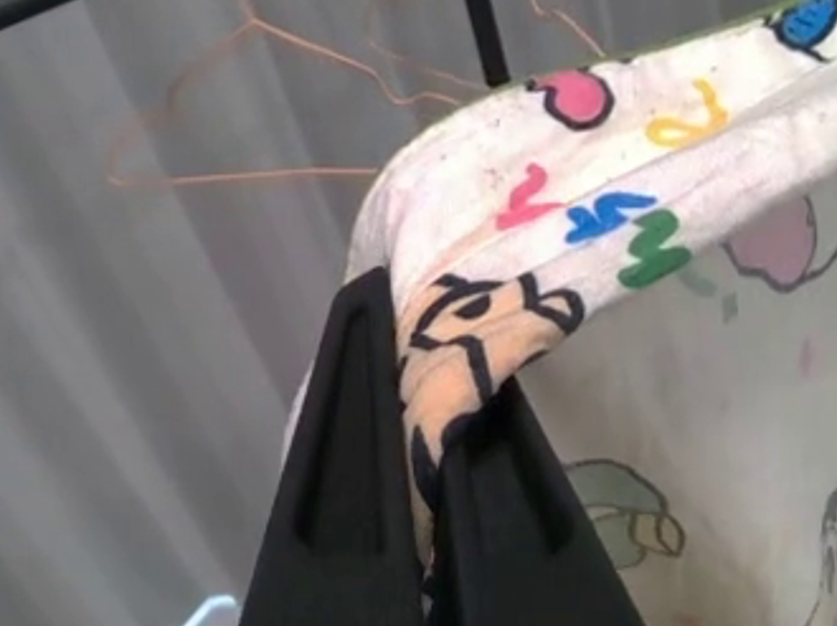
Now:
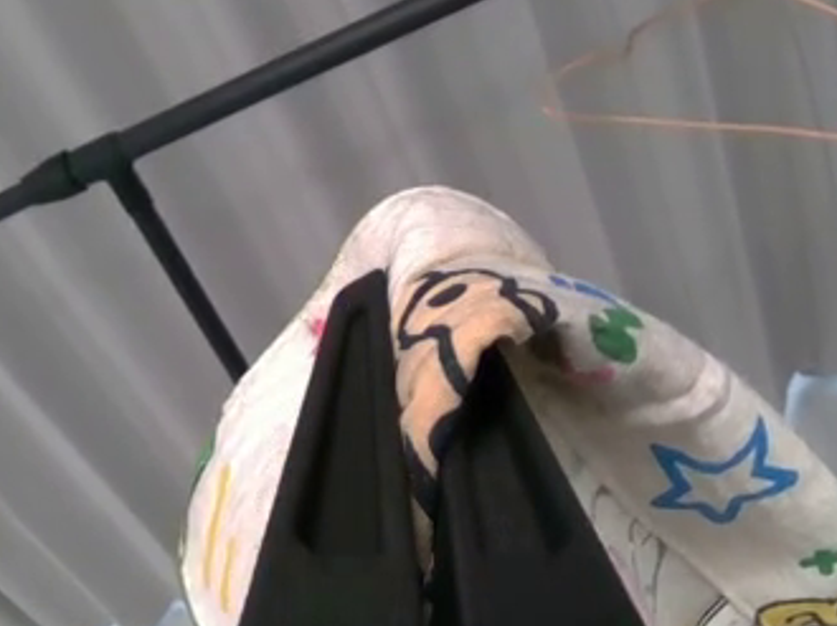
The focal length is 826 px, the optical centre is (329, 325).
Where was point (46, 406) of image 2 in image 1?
out of view
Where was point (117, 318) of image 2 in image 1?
out of view
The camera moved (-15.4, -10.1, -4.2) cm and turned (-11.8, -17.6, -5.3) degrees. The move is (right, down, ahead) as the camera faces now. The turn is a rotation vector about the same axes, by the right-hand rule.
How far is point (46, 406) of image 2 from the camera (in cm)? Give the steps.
In image 1: out of view, so can't triangulate
Estimated depth ≈ 149.7 cm
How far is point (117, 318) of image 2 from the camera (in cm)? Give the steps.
In image 1: out of view, so can't triangulate
Estimated depth ≈ 143.1 cm
